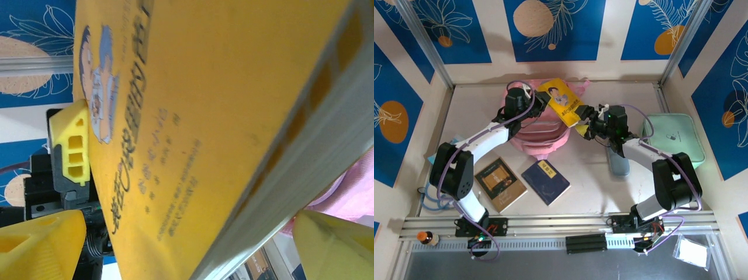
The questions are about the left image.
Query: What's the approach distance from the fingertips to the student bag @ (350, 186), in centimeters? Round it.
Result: Roughly 10 cm ahead of the tips.
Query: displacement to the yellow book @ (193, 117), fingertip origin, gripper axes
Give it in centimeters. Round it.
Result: The fingertips need to go 0 cm to the right, 5 cm up and 1 cm back.
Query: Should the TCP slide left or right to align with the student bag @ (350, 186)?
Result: It's right for the student bag @ (350, 186).
